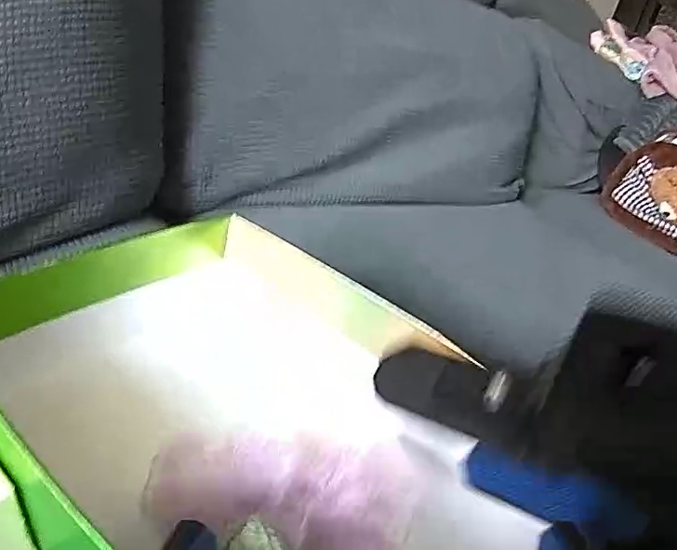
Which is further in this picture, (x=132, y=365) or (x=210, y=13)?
(x=210, y=13)

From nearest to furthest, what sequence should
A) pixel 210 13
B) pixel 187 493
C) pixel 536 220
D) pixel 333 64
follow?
pixel 187 493
pixel 210 13
pixel 333 64
pixel 536 220

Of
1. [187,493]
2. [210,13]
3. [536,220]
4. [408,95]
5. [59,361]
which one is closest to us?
[187,493]

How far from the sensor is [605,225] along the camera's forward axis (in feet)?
3.376

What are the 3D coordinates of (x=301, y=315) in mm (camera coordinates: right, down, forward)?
(-22, 24, 348)

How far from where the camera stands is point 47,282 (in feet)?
0.880

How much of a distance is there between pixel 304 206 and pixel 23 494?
1.596ft

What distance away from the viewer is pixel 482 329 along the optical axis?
1.624 ft

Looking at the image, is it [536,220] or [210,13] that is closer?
[210,13]

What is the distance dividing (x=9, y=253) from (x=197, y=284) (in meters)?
0.171

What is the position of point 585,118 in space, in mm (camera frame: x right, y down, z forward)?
(513, -353, 1114)

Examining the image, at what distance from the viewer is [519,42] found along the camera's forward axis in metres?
0.897

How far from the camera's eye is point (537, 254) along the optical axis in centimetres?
72.4

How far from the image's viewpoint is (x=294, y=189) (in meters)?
0.626

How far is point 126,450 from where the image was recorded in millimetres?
256

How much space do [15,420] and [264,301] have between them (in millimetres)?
169

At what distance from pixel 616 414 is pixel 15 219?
0.430 metres

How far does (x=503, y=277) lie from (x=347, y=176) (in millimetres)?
213

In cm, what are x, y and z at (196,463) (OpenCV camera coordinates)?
(-6.2, 7.9, 23.1)

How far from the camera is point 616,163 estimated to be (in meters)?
1.188

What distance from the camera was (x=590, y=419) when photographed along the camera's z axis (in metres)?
0.067

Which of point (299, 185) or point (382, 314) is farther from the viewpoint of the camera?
point (299, 185)

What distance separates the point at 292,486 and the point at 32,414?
5.62 inches
